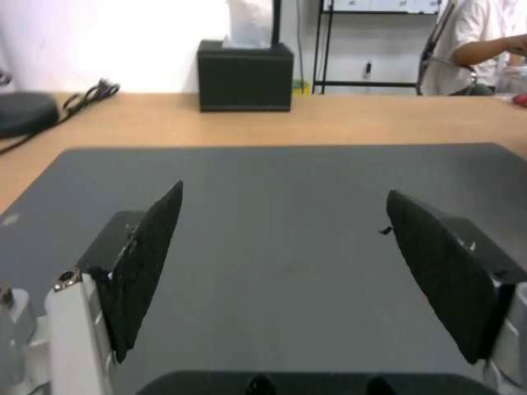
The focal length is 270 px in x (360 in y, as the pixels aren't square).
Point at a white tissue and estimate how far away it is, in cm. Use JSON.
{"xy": [255, 30], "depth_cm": 56.4}
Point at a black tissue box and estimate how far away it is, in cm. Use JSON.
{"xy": [240, 80], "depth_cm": 56.7}
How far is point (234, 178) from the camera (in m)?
0.393
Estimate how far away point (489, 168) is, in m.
0.449
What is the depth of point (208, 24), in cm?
63.7
